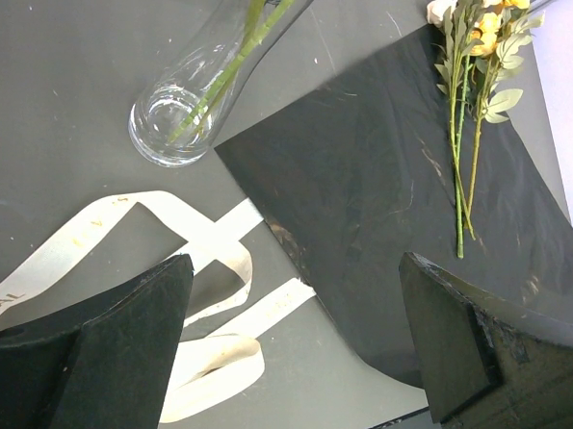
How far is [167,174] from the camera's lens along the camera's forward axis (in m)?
0.32

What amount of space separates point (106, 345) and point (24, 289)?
21.3 cm

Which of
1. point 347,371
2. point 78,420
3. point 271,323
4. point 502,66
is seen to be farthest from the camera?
point 502,66

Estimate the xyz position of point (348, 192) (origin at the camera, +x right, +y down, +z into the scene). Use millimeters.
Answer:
(68, -24, 417)

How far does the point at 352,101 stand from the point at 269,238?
0.676 ft

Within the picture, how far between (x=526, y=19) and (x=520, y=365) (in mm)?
743

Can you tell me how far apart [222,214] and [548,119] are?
29.26 inches

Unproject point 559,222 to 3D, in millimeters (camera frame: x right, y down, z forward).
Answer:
(491, 15, 661)

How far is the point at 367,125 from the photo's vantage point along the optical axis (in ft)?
1.49

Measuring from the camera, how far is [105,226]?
0.28 metres

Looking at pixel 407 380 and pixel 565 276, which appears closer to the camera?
pixel 407 380

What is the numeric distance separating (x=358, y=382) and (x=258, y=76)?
329mm

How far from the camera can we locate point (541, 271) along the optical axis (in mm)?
592

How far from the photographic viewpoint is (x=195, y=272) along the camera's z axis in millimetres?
314

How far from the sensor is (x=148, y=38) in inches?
13.08

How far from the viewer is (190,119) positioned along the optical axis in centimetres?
28.9

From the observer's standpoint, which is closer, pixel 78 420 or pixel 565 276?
pixel 78 420

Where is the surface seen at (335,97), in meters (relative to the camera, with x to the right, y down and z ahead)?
(0.057, -0.136, 0.434)

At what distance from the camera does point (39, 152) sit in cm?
27.2

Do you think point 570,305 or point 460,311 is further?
point 570,305

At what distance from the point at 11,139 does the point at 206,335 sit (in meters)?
0.20

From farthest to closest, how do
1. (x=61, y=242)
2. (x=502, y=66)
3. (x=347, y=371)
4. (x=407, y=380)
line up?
1. (x=502, y=66)
2. (x=407, y=380)
3. (x=347, y=371)
4. (x=61, y=242)

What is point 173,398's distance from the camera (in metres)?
0.28
